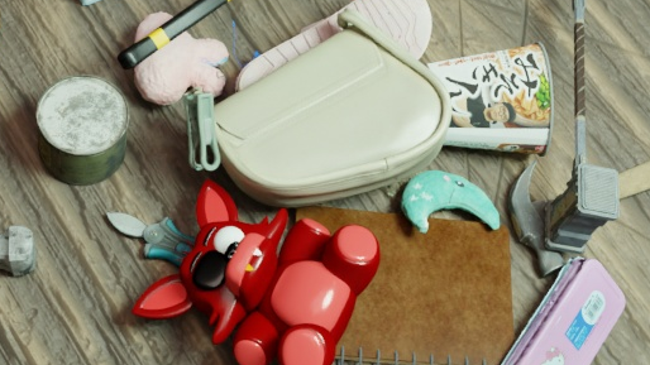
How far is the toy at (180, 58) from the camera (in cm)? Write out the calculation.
Edges: (131, 72), (224, 73)
True size ≈ 10.0 cm
Size in pixels = √((224 − 131)² + (73 − 72)²) = 93 px
Focal length ≈ 1160 px
Depth = focal length × true size ÷ size in pixels = 1160 × 10.0 ÷ 93 = 124.7 cm
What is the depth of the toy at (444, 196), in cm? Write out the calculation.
Edges: (400, 207), (493, 203)
True size ≈ 9.7 cm
Size in pixels = √((493 − 400)² + (207 − 203)²) = 93 px
Depth = focal length × true size ÷ size in pixels = 1160 × 9.7 ÷ 93 = 121.0 cm
